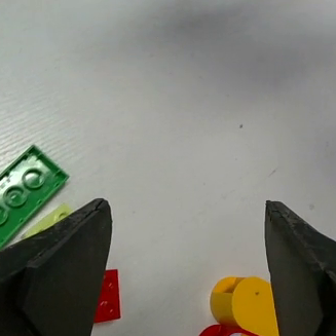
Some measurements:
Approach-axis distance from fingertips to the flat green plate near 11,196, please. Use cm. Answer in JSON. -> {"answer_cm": 6.4}
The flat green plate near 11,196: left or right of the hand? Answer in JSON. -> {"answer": "left"}
